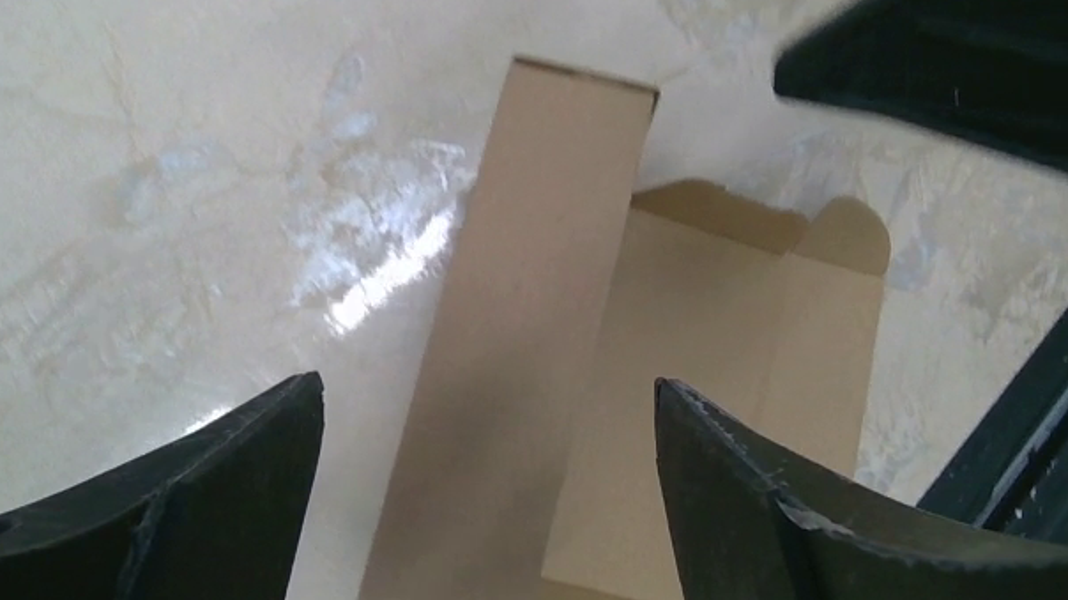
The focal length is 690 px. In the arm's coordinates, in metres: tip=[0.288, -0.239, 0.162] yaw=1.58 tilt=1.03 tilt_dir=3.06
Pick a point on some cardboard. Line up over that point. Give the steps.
Cardboard: pixel (451, 576)
Where the gripper would land: (464, 393)
Error right in the picture ≈ -0.002 m
Error up in the picture ≈ -0.052 m
Picture right, in the arm's axes = (cos(yaw), sin(yaw)) = (cos(1.58), sin(1.58)) = (-0.009, 1.000)
Picture up, in the arm's axes = (-sin(yaw), cos(yaw)) = (-1.000, -0.009)
Move = error right × picture right + error up × picture up = -0.002 × (-0.009, 1.000) + (-0.052) × (-1.000, -0.009) = (0.052, -0.002) m
New position = tip + move = (0.288, -0.239) + (0.052, -0.002) = (0.340, -0.241) m
Length of the move = √(0.052² + (-0.002)²) = 0.052 m
Lined up before the move (within 0.02 m)? 0.052 ≥ 0.02, so no
